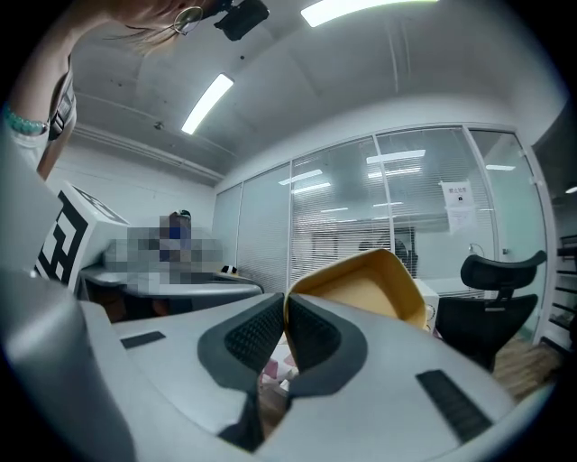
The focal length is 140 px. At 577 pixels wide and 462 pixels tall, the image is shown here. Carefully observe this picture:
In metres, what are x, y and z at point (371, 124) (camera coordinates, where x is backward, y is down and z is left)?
(-1.175, -1.163, -0.936)

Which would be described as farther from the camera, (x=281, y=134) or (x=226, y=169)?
(x=226, y=169)

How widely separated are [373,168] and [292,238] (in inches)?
45.60

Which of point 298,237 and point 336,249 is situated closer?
point 336,249

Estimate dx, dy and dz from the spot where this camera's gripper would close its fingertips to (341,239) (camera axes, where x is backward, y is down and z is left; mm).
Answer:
(-1167, 60, -516)

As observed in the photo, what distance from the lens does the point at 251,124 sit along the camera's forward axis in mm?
2294

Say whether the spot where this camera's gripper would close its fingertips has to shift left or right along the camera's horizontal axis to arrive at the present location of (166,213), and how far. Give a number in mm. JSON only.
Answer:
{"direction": "left", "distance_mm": 2581}

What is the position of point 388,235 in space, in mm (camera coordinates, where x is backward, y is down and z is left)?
(-1021, 69, -855)

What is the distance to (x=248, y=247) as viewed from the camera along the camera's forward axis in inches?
80.73

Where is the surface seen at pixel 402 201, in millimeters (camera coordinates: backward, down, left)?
(-968, -228, -985)

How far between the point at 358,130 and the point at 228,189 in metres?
2.58

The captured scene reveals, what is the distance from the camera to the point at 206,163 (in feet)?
9.36

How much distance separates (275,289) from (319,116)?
2.45 metres

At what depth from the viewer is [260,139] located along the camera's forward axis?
2352 millimetres

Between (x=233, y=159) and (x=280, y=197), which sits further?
(x=233, y=159)

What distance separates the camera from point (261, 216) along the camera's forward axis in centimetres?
197.1

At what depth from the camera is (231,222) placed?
2458 millimetres

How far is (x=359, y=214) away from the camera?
1199 mm

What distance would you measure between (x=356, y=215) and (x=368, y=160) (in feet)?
1.94

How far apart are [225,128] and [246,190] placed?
1.58m

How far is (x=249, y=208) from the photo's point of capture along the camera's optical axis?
218.1 cm

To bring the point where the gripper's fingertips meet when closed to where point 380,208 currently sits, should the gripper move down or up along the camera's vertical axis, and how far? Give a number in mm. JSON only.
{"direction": "up", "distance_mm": 225}

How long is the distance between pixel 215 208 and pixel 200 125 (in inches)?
75.76

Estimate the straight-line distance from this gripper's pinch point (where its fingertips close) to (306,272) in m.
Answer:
1.42

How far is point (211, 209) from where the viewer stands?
302.5 cm

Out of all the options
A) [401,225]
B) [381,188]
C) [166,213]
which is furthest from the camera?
[166,213]

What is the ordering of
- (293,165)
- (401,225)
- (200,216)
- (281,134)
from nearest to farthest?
(401,225) < (293,165) < (281,134) < (200,216)
